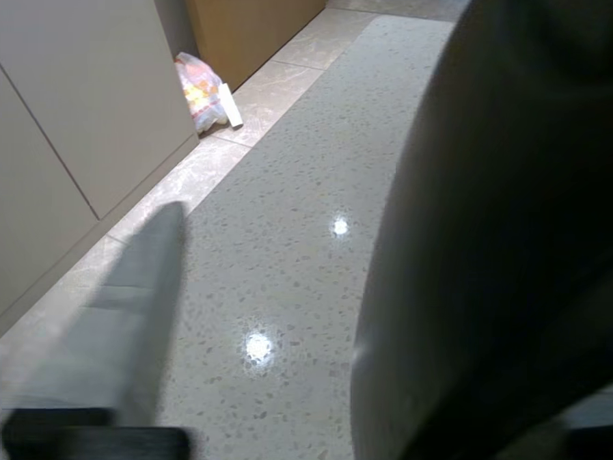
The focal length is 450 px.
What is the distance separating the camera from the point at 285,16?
2.408 metres

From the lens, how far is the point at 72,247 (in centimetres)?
140.3

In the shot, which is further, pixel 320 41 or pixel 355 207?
pixel 320 41

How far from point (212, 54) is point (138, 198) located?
76.3 cm

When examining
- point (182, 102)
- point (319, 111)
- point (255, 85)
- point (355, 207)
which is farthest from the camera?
point (255, 85)

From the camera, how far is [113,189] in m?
1.504

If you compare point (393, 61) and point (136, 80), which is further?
point (136, 80)

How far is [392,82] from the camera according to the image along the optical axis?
1.420 feet

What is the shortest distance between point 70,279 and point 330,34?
191.7 cm

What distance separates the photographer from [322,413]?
231mm

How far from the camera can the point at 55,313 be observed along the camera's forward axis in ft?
4.272

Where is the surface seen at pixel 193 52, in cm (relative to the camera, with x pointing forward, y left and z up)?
(196.3, 49.9, 78.9)

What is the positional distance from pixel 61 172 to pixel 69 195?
8.1 cm

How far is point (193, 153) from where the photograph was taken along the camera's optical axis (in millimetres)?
1853

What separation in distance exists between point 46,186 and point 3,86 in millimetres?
301

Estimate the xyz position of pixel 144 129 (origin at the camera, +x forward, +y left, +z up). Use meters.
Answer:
(1.562, 0.577, 0.359)

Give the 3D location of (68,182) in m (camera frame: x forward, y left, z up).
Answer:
(1.334, 0.737, 0.147)

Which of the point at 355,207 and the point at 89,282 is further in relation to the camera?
the point at 89,282

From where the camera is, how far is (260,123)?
6.477 ft

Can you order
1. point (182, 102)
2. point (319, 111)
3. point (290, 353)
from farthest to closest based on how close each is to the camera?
point (182, 102), point (319, 111), point (290, 353)

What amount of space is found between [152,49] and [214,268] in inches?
56.95

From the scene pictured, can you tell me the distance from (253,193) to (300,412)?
17.0 centimetres

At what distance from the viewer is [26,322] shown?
1285mm
